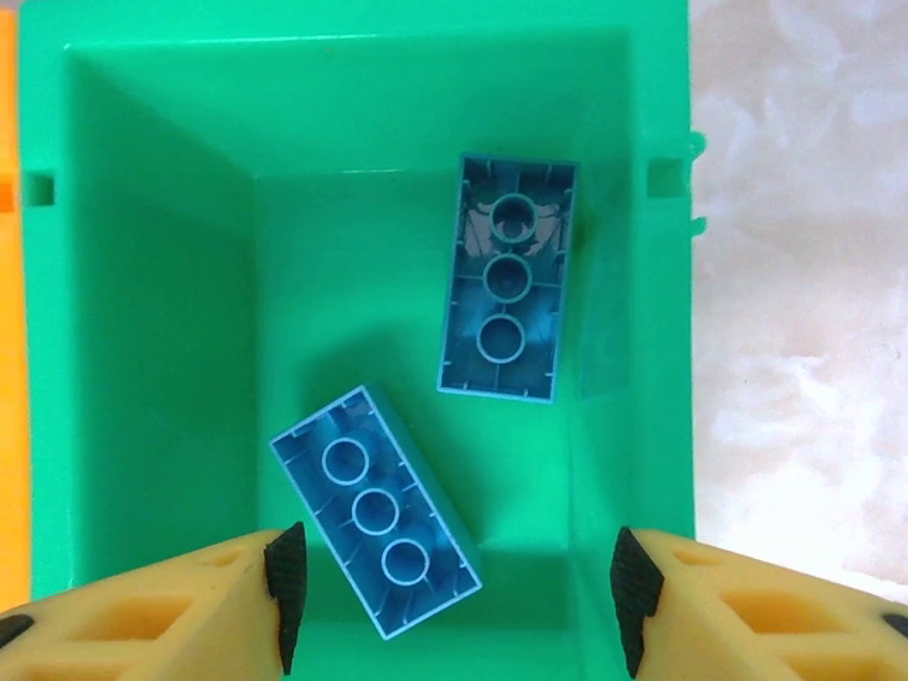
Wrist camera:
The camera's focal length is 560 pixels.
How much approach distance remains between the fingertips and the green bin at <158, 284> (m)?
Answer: 0.052 metres
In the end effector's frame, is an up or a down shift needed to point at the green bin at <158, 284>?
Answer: up
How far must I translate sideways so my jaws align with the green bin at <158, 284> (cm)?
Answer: left by 6.8 centimetres
